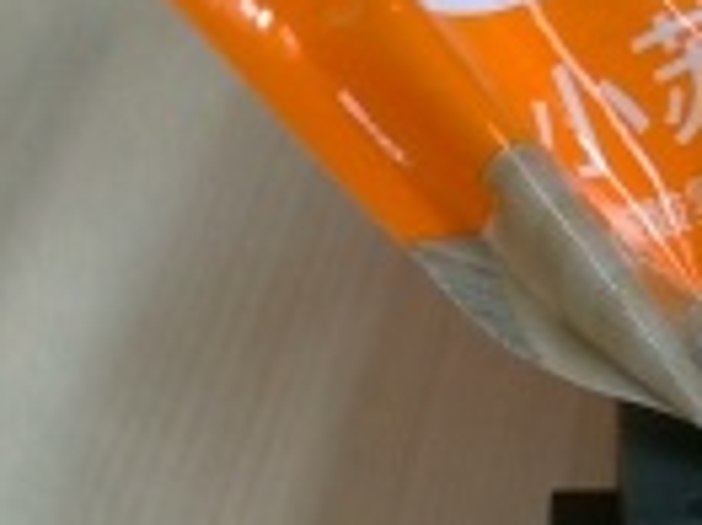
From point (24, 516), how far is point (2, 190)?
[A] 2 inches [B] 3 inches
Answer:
[A] 2 inches
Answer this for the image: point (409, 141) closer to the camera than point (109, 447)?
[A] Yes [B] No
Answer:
[A] Yes
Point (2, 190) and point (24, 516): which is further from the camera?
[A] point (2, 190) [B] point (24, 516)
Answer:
[A] point (2, 190)
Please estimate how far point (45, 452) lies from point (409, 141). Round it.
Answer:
3 inches
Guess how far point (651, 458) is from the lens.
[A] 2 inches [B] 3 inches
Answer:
[B] 3 inches
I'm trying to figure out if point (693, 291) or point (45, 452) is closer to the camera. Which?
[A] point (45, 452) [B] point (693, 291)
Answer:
[B] point (693, 291)
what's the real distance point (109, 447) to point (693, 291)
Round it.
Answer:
3 inches
